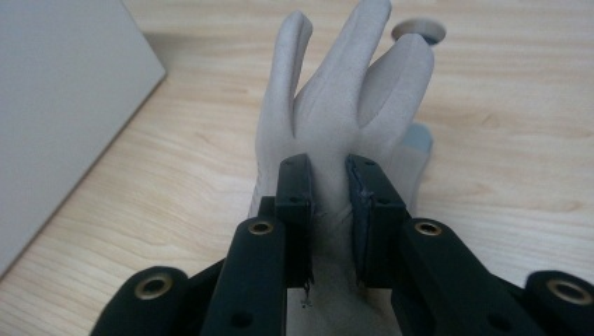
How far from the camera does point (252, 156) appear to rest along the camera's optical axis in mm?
242

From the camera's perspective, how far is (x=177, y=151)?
0.845 feet

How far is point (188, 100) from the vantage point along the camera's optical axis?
0.966 feet

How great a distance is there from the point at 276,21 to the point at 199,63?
102 millimetres

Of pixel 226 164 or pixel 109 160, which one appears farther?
pixel 109 160

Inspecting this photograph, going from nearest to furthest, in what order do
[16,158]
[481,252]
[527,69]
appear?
[481,252], [16,158], [527,69]

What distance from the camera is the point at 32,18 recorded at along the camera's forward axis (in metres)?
0.204

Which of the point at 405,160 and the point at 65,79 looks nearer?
the point at 405,160

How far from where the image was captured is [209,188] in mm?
231

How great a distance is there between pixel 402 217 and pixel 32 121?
258 millimetres

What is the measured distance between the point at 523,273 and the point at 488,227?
0.094ft

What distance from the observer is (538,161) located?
198 millimetres

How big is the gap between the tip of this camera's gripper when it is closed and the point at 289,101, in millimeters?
43

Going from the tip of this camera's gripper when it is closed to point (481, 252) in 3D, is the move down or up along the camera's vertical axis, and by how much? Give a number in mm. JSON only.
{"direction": "down", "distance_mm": 42}

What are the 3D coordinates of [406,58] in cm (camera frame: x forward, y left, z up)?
(13.2, -4.8, 4.8)

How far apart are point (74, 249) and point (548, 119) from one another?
35.2 cm

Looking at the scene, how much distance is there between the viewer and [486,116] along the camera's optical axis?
0.225 meters

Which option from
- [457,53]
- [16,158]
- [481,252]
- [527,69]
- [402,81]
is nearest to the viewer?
[402,81]

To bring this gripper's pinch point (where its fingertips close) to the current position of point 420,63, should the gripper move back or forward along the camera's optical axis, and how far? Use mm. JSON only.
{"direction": "forward", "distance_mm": 20}

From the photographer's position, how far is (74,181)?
0.250 meters

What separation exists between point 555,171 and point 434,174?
7.2 centimetres

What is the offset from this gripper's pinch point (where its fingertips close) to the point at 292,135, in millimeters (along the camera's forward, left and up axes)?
(17, 11, 20)

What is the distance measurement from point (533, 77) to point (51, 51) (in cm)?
36.4

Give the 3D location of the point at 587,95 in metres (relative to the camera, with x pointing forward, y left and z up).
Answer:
(0.220, -0.211, 0.052)

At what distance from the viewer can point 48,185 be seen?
23.1 centimetres

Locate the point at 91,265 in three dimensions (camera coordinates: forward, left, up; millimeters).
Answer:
(210, 142, -68)

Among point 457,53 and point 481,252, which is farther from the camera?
point 457,53
